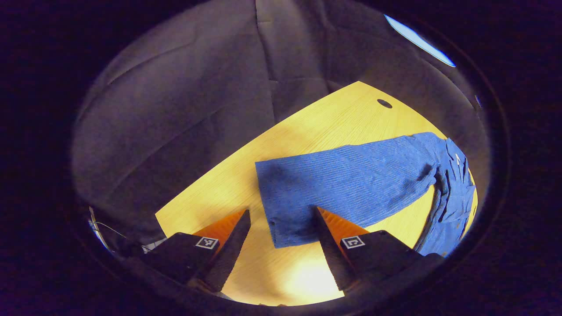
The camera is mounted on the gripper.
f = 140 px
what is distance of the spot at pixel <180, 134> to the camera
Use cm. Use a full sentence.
Measured from the camera, the spot at pixel <180, 134> is 36.3 centimetres away.
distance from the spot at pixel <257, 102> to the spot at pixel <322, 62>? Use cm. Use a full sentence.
The direct distance between the spot at pixel <257, 102> and the spot at pixel <322, 62> works out to 36.4 centimetres.
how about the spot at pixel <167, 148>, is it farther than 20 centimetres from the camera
yep
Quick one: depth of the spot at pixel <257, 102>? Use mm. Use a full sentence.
The estimated depth of the spot at pixel <257, 102> from the camera is 479 millimetres.
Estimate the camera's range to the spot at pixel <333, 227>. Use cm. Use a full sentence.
From the viewpoint of this photo, the spot at pixel <333, 227> is 10.1 centimetres away.
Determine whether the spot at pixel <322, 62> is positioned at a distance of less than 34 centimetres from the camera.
nope
